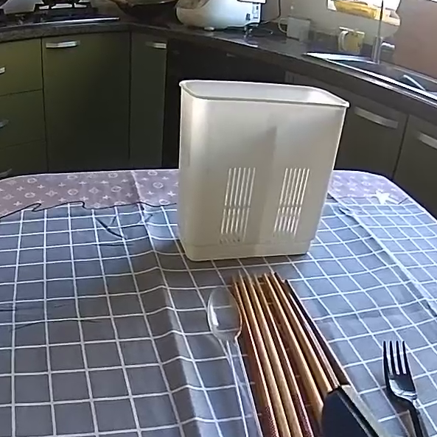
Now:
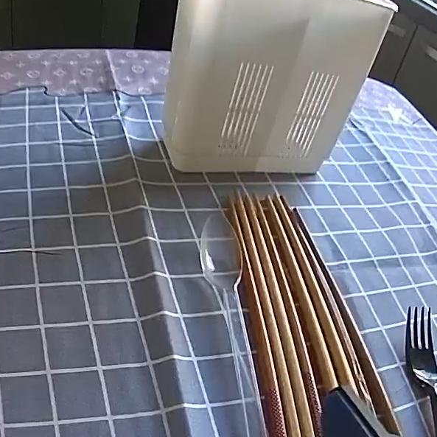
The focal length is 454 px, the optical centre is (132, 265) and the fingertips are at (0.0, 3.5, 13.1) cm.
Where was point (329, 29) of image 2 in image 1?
[293, 132]
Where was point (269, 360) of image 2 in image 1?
[264, 388]
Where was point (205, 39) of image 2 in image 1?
[199, 154]
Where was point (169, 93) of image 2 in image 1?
[180, 201]
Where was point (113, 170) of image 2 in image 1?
[139, 262]
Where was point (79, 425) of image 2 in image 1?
[115, 435]
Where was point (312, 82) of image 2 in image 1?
[287, 177]
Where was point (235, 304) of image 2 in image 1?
[236, 351]
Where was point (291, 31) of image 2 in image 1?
[264, 138]
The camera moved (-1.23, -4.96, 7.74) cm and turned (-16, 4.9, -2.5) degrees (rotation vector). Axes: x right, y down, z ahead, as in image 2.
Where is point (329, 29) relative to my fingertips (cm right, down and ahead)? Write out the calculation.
Match in image 1: (293, 132)
Lens distortion: too large to triangulate
Depth ≈ 24.0 cm
Right of the camera ≈ 12.5 cm
Down from the camera ≈ -15.0 cm
Offset = (right, down, depth) - fingertips = (12.5, -15.0, 24.0) - (0.0, 3.5, 13.1) = (12.5, -18.5, 10.9) cm
Is that point where the fingertips would close? no
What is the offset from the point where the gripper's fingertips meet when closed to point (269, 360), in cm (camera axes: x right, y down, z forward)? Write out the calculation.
Match in image 1: (264, 388)
Lens distortion: large, but it has little effect on this depth
Corrected for the turn = (264, 388) rotated by (16, -4.9, 2.5) degrees = (216, 262)
Disparity in y = 262 - 360 = -98 px
Pixels from centre = 262 - 265 = -3 px
Depth = (focal length · move down - pixels from centre · move ahead) / disparity = (454 · (-4.96) - (-3) · 7.74) / (-98) = (-2251.84 - (-23.22)) / (-98) = -2228.62 / (-98) = 22.7 cm
Right of the camera ≈ 7.2 cm
Down from the camera ≈ 5.0 cm
Offset = (right, down, depth) - fingertips = (7.2, 5.0, 22.7) - (0.0, 3.5, 13.1) = (7.2, 1.5, 9.6) cm
Is that point where the fingertips would close? no
